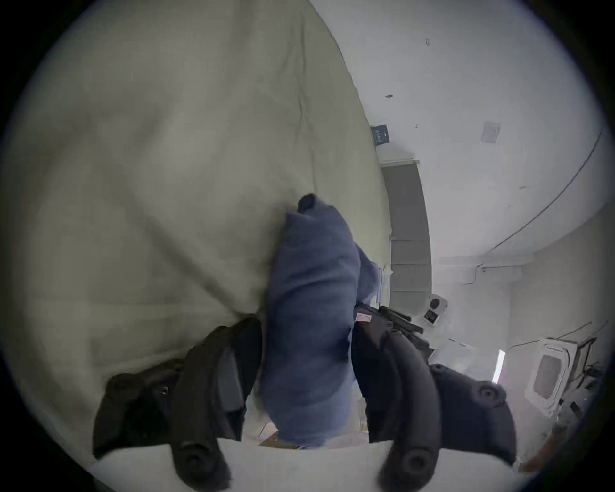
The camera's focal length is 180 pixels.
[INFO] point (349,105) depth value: 41.3 cm.
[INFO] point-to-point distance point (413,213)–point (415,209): 3.3 cm.
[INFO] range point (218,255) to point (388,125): 134.5 cm.
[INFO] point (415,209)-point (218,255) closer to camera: Point (218,255).
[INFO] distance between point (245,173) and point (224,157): 1.8 cm.
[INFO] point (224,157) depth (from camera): 8.2 cm.
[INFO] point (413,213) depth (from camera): 108.6 cm.
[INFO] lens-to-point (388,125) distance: 97.2 cm.
